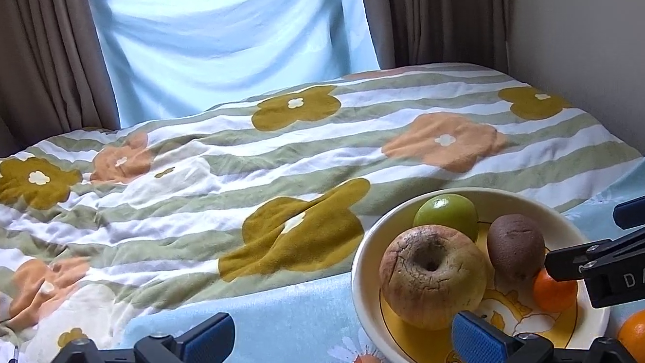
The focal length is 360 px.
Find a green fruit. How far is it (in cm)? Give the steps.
Pixel: (450, 209)
Edge pixels: (421, 206), (478, 221)
Span in the image = √((478 - 421)² + (221 - 206)²) = 59 px
Actual span ≈ 4.8 cm
Distance = focal length · actual span / span in the image = 360 · 4.8 / 59 = 29.3 cm
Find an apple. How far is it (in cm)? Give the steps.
Pixel: (431, 269)
Edge pixels: (389, 305), (476, 244)
Span in the image = √((476 - 389)² + (305 - 244)²) = 106 px
Actual span ≈ 7.0 cm
Distance = focal length · actual span / span in the image = 360 · 7.0 / 106 = 23.8 cm
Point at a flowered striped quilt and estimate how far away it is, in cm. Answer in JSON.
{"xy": [85, 231], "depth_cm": 76.7}
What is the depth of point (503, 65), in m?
1.293
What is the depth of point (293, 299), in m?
0.302
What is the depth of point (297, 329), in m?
0.280
